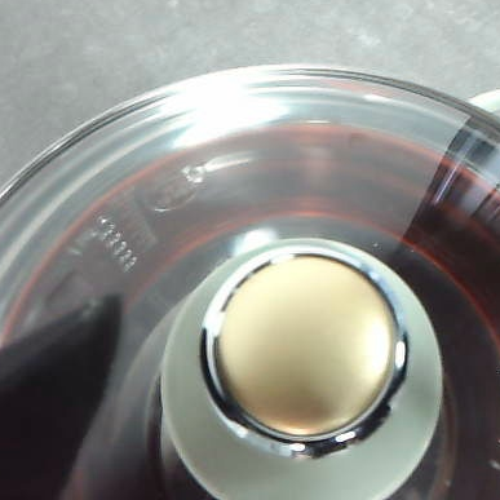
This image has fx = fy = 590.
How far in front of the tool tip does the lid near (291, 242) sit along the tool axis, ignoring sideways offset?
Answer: 0.7 in
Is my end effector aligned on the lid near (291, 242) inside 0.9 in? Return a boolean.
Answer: true
